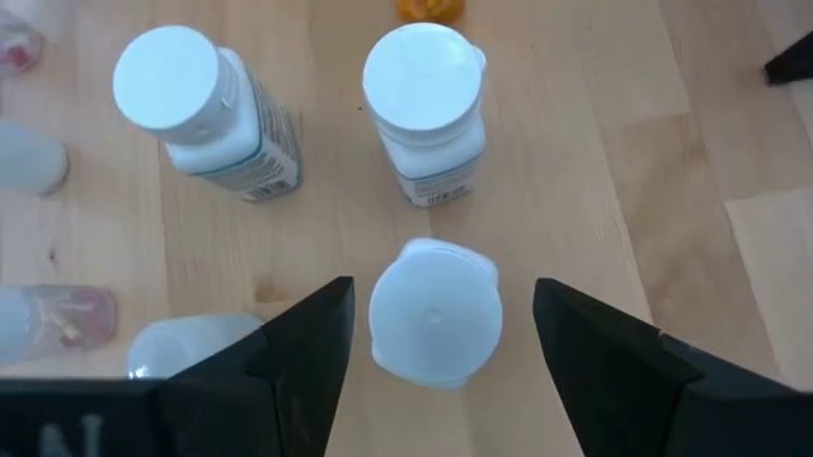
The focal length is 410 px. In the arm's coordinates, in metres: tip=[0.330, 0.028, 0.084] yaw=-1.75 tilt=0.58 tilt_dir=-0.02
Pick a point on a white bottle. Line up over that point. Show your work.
White bottle: pixel (436, 311)
Spot straight below the gripper: (445, 300)
Error right in the picture: about -0.003 m
Error up in the picture: about -0.004 m
Picture right, in the arm's axes = (cos(yaw), sin(yaw)) = (cos(-1.75), sin(-1.75)) = (-0.178, -0.984)
Picture up, in the arm's axes = (-sin(yaw), cos(yaw)) = (0.984, -0.178)
Move = error right * picture right + error up * picture up = -0.003 * (-0.178, -0.984) + (-0.004) * (0.984, -0.178) = (-0.003, 0.004) m
Target = tip + move = (0.330, 0.028) + (-0.003, 0.004) = (0.327, 0.032) m
Distance to move = sqrt((-0.003)^2 + 0.004^2) = 0.005 m
Lined up to begin with (within 0.02 m)? 0.005 < 0.02, so yes
